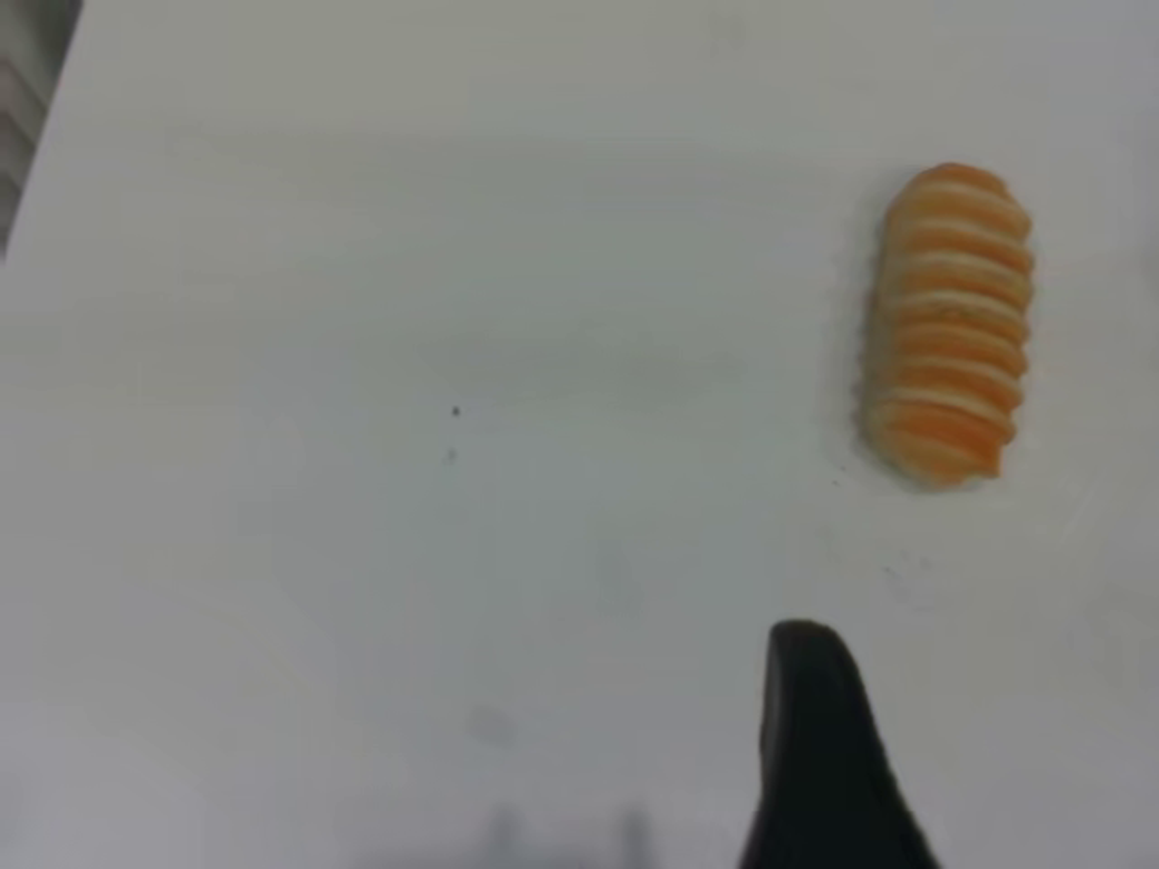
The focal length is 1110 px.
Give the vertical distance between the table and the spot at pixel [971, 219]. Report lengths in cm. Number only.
3.6

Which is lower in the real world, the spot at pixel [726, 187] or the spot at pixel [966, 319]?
spot at pixel [726, 187]

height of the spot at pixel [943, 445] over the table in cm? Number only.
3.3

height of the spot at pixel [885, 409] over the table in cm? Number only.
2.7

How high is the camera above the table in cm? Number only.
44.4

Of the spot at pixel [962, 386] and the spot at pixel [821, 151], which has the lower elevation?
spot at pixel [821, 151]

